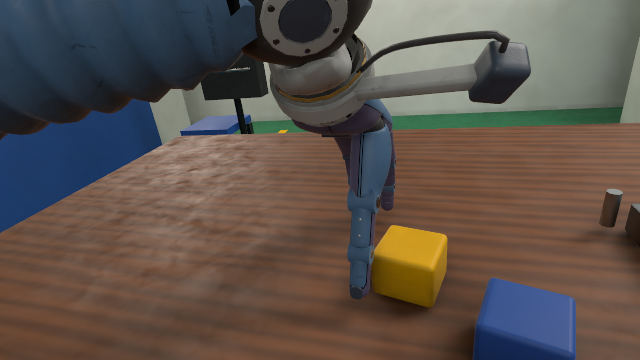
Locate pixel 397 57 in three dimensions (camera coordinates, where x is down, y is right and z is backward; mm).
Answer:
(-1207, 763, -3598)

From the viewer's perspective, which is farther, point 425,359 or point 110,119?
point 110,119

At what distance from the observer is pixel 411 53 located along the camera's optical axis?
3.549 m

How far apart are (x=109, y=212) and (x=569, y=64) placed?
386.9 cm

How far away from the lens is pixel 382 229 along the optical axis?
1.279ft

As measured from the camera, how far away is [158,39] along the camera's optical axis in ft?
0.454

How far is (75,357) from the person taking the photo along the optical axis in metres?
0.278

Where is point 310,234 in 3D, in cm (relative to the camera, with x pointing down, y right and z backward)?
(5.9, -1.0, -39.7)

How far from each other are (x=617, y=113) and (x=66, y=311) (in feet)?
13.178

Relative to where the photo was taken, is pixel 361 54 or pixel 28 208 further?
pixel 28 208

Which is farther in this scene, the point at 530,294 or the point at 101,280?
the point at 101,280

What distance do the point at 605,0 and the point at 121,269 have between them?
397.0cm

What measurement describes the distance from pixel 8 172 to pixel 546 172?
243.6 cm

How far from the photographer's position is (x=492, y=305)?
0.227 meters

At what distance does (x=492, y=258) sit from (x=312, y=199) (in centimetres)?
22.3

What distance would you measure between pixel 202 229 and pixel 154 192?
0.166 m

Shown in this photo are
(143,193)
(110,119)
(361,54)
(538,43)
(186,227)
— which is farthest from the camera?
(538,43)

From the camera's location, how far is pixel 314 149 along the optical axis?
2.115 ft

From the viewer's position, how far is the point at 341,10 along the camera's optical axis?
149 millimetres

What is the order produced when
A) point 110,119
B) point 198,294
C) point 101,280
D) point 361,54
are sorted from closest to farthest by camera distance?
point 361,54 → point 198,294 → point 101,280 → point 110,119

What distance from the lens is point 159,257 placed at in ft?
1.278

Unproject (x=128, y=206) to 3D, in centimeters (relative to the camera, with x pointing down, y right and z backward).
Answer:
(3.7, -27.0, -51.6)

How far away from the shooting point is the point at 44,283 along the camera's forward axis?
1.215 ft
